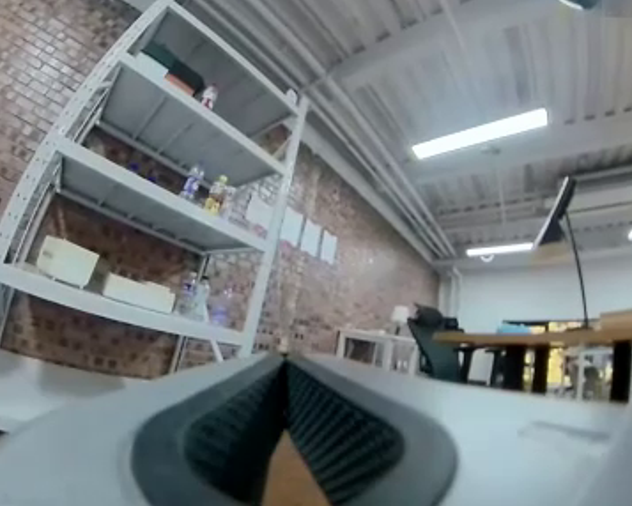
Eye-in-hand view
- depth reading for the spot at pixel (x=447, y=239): 4.43 metres
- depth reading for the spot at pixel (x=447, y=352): 1.77 metres
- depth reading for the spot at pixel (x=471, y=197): 3.71 metres
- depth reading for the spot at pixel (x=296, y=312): 2.18 metres
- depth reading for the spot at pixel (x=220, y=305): 1.08 metres
